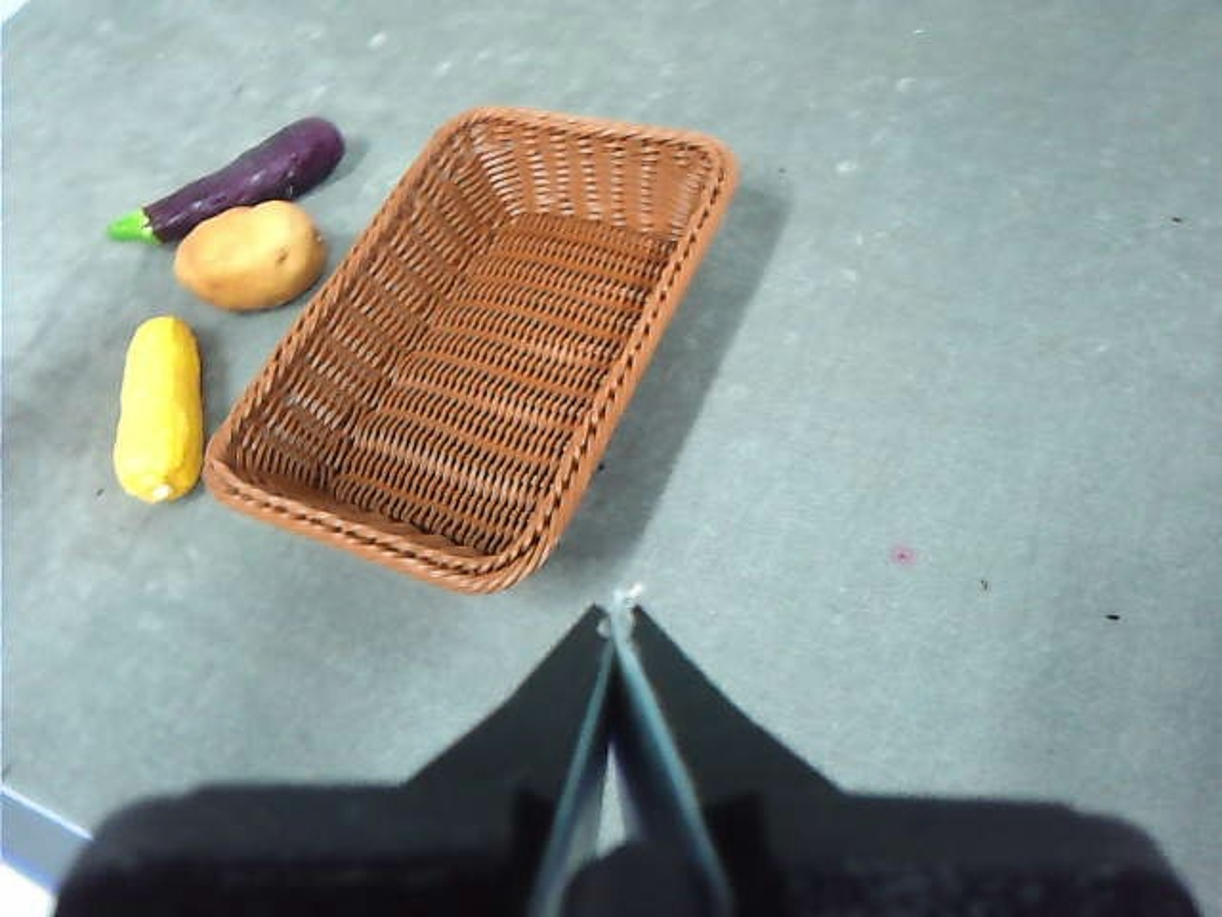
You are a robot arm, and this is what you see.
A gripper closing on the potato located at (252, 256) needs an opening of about 8.6cm.
